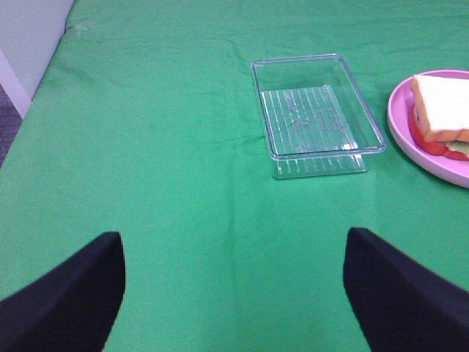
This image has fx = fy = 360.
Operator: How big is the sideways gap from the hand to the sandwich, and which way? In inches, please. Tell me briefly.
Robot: Estimate: 9.9 inches to the right.
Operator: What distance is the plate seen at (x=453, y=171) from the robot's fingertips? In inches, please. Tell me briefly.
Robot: 15.3 inches in a straight line.
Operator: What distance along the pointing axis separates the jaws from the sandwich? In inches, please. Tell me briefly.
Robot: 12.7 inches from the fingertips.
